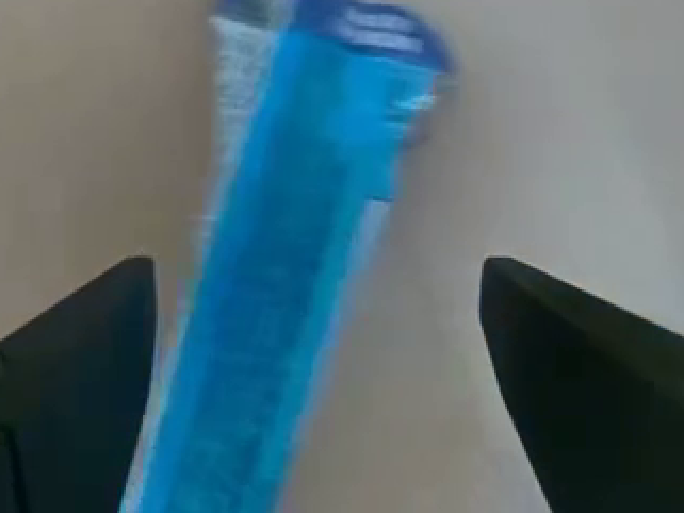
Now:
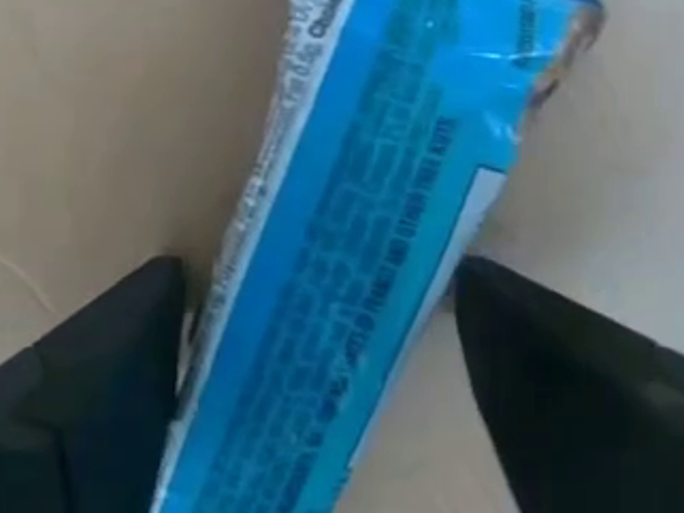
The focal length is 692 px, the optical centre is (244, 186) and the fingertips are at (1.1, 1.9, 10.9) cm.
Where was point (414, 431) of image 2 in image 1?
[347, 407]
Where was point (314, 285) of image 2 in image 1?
[253, 294]
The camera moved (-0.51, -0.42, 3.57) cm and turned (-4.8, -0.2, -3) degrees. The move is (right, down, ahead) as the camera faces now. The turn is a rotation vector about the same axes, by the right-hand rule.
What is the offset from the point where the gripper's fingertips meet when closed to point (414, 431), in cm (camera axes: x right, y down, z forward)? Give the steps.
Match in image 1: (347, 407)
Lens distortion: small
With the camera's turn undone = (347, 407) rotated by (4.8, 0.2, 3) degrees = (337, 350)
Parallax in y = 350 - 431 = -81 px
Pixels from centre = 350 - 186 = 164 px
Depth = (focal length * move down - pixels from centre * move ahead) / parallax = (692 * (-0.42) - 164 * 3.57) / (-81) = (-290.64 - 585.48) / (-81) = -876.12 / (-81) = 10.8 cm
Right of the camera = (x - centre x) * depth / focal length = (414 - 244) * 10.8 / 692 = 2.7 cm
Down from the camera = (y - centre y) * depth / focal length = (431 - 186) * 10.8 / 692 = 3.8 cm
From the fingertips = (right, down, depth) - fingertips = (2.7, 3.8, 10.8) - (1.1, 1.9, 10.9) = (1.6, 1.9, -0.1) cm
Would the fingertips close on that exact spot? no
